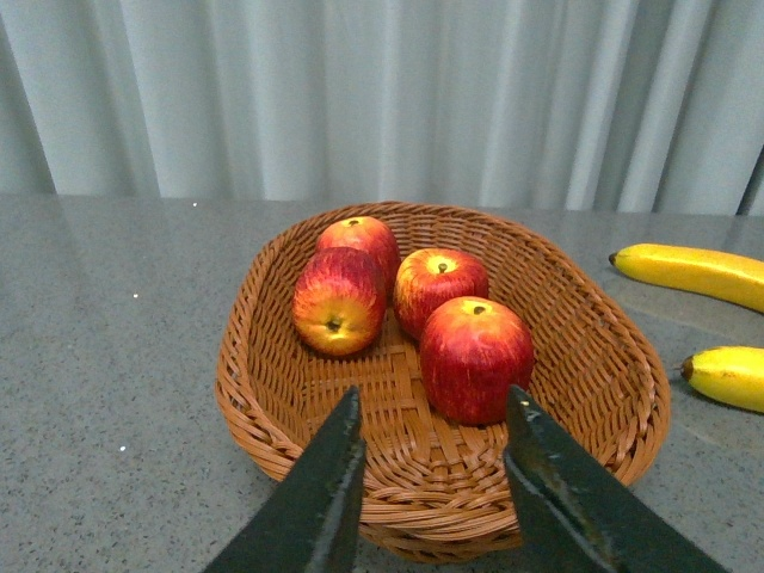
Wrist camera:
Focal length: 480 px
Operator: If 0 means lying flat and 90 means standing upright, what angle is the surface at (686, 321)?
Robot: 0°.
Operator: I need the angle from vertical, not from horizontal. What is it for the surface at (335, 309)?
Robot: 0°.
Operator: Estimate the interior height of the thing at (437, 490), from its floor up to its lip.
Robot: 6.0 centimetres.
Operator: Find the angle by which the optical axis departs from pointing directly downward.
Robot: 61°.
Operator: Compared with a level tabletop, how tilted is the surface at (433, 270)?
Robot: 9°.
